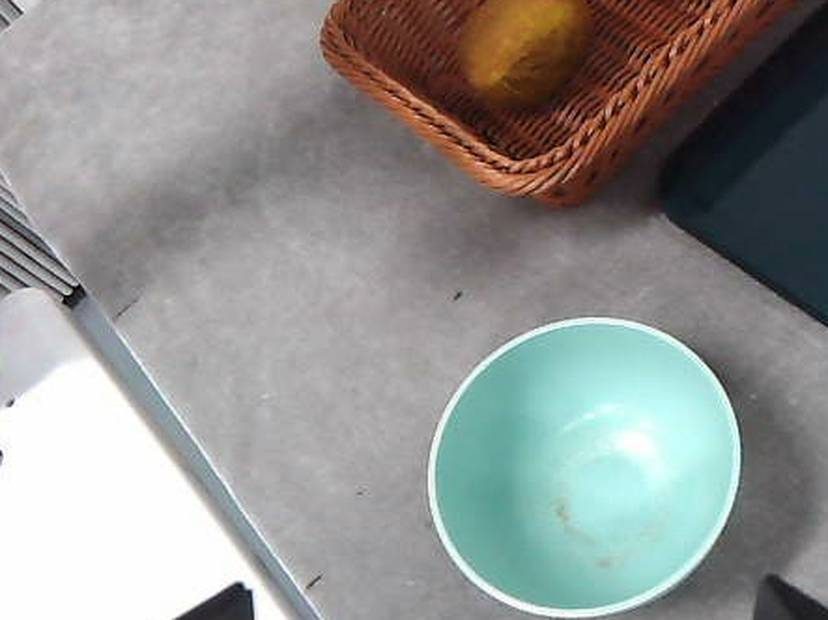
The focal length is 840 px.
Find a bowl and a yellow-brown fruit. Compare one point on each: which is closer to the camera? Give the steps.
Bowl: pixel (584, 467), depth ~ 37.0 cm
Yellow-brown fruit: pixel (528, 38), depth ~ 41.3 cm
Comparison: 37.0 < 41.3
Closer: bowl
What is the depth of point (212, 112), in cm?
55.0
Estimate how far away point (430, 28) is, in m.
0.487
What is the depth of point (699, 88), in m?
0.438
